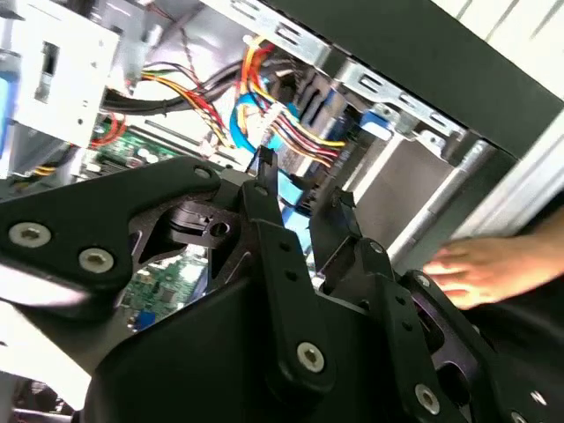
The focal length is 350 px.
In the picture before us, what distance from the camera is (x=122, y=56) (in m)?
0.26

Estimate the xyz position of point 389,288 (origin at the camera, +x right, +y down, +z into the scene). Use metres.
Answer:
(0.031, 0.022, 0.098)

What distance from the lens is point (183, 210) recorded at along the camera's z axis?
0.349 ft

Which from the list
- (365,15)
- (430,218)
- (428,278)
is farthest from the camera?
(430,218)

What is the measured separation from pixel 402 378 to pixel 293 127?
0.15 meters

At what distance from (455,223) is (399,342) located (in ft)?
0.56

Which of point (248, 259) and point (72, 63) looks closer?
point (248, 259)

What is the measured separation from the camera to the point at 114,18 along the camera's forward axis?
0.800 feet

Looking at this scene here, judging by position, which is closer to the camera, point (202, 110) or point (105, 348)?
point (105, 348)

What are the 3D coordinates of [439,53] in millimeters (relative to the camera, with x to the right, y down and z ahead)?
(77, -76, 168)

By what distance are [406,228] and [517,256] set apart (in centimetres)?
31.2

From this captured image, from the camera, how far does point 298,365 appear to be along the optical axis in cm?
6.1

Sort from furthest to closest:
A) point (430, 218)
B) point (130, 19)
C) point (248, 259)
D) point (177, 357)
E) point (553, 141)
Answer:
point (553, 141), point (130, 19), point (430, 218), point (248, 259), point (177, 357)

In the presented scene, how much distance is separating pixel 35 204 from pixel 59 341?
27 millimetres

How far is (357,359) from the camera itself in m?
0.08

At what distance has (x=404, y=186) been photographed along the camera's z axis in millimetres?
283

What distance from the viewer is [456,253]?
0.46 m

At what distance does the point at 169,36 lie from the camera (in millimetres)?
299

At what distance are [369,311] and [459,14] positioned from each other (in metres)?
0.34

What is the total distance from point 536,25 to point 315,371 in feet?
1.39

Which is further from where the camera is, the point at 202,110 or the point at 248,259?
the point at 202,110

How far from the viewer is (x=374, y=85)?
6.99 inches

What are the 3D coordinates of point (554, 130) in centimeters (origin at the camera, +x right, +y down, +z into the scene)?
(31.6, -9.1, 39.8)
